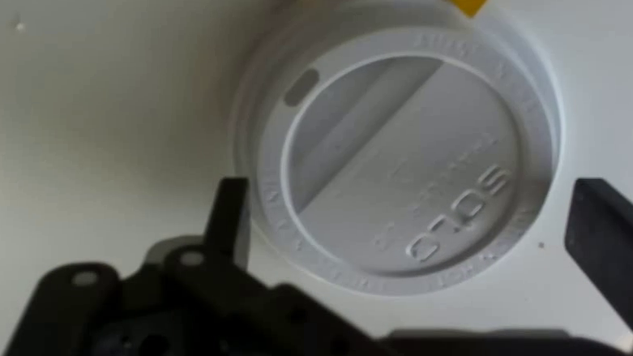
### Distance of the surface at 433,56 from the lens?
A: 8.4 cm
B: 14.8 cm
C: 4.8 cm
B

### Does the surface at 480,326 appear closer to the camera than the surface at 375,96 in this picture?
A: Yes
B: No
B

### Work out how far the surface at 93,134 is from the camera's viewpoint.
A: 16.4 cm
B: 10.9 cm
A

### How far is the surface at 383,13 located from the surface at 343,4? Report lengths in cm.
1.1 cm.

### Determine whether the surface at 383,13 is positioned at a distance of less than 30 cm from the camera.
A: Yes
B: No
A

